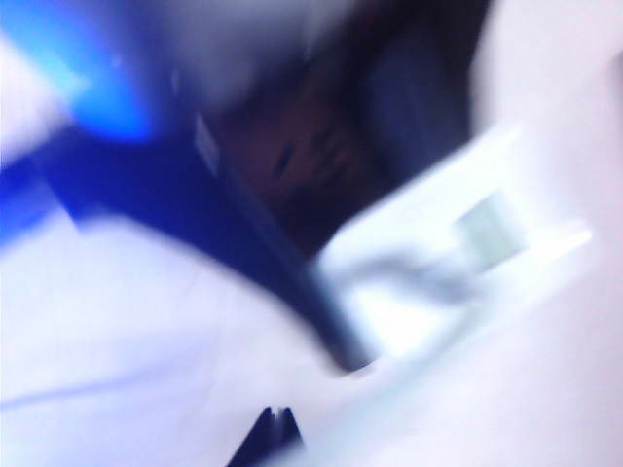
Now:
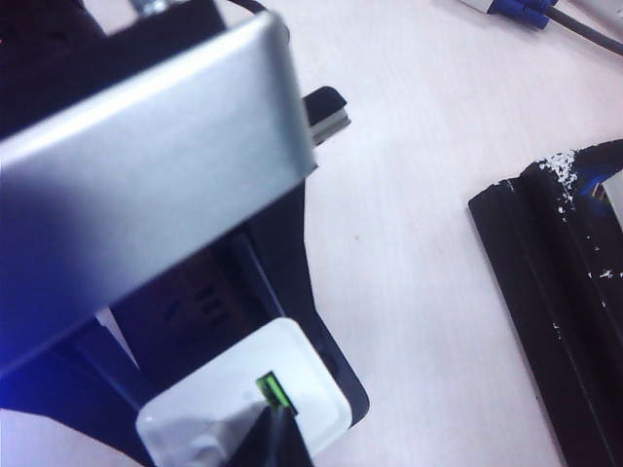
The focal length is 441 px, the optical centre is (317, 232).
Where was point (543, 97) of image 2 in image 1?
out of view
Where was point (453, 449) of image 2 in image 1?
[550, 315]
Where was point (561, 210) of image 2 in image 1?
out of view
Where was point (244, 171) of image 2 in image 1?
moved
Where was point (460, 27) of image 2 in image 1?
out of view
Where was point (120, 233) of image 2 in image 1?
moved
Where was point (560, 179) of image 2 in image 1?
out of view
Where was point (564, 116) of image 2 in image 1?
out of view
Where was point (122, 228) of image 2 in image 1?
moved
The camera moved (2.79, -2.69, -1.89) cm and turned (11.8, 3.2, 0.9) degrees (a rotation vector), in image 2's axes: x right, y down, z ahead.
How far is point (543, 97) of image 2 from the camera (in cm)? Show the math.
Match in image 1: out of view, so can't triangulate
Depth by eye ≈ 26.1 cm
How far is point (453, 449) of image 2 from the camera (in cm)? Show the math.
Match in image 1: (550, 315)
Lens distortion: small
Corrected for the turn = (550, 315) rotated by (-11.8, -3.2, -0.9) degrees = (534, 407)
Disparity in x = 534 - 453 = 81 px
Pixels from centre = 534 - 317 = 217 px
Depth = (focal length × move right - pixels from centre × move ahead) / disparity = (441 × 2.79 - 217 × (-1.89)) / 81 = (1230.39 - (-410.13)) / 81 = 1640.52 / 81 = 20.3 cm
